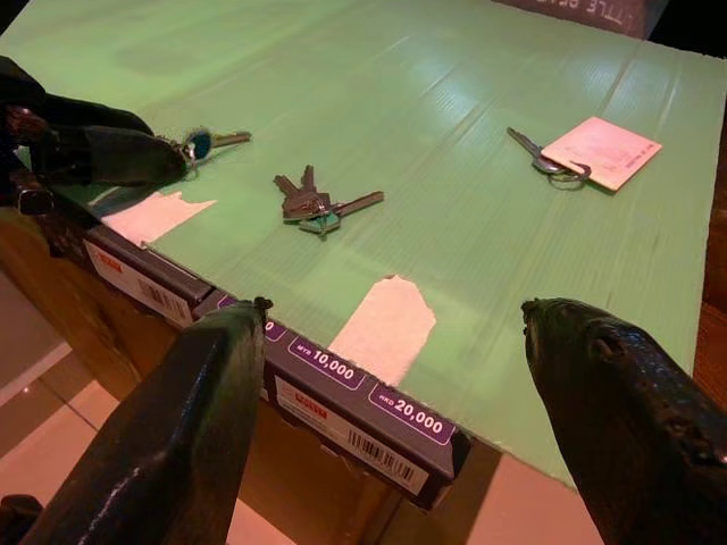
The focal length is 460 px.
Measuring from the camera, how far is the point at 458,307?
0.213 meters

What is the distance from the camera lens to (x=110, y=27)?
0.377 meters

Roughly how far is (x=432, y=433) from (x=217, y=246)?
0.133 m

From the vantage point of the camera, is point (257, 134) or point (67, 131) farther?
point (257, 134)

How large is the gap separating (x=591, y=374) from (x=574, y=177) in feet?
0.790

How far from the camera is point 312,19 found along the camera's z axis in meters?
0.427

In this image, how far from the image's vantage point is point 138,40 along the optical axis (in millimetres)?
366

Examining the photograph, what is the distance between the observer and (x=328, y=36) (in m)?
0.404

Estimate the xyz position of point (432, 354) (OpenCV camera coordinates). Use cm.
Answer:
(3.0, 3.7, 19.6)

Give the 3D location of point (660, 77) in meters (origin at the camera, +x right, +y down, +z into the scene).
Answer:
(0.263, -0.168, 0.399)

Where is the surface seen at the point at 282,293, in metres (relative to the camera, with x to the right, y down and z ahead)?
(-0.037, 0.011, 0.212)

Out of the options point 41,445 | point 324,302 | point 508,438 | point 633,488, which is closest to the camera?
point 633,488

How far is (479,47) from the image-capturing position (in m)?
0.417

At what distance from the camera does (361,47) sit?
0.396 meters

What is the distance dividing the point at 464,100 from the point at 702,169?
0.165 meters

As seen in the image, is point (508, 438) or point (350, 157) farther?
point (350, 157)

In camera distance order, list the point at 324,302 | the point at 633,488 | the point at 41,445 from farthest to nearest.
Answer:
the point at 41,445, the point at 324,302, the point at 633,488

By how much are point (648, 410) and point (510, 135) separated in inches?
11.15

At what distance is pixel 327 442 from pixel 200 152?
17.7 cm

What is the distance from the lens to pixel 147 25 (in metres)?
0.386

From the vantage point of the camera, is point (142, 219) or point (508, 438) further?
point (142, 219)

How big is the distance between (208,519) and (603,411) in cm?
6.1

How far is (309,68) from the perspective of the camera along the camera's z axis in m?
0.359
